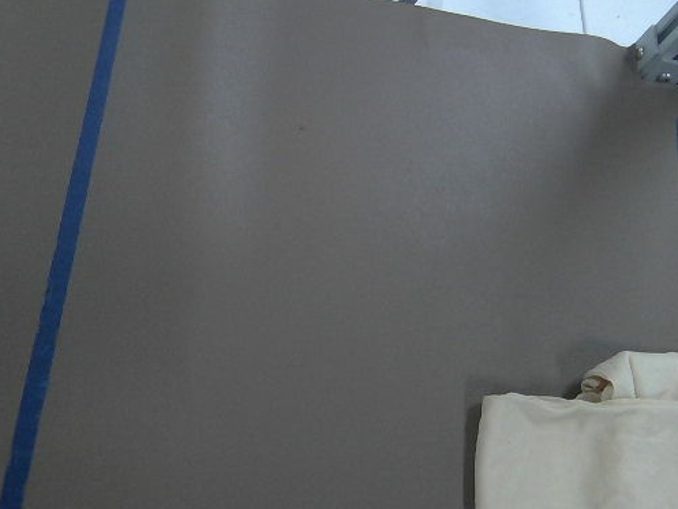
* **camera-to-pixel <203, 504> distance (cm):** 30
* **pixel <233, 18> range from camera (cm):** 41
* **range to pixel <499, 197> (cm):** 41
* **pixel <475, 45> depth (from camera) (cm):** 45
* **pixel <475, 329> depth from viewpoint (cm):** 37
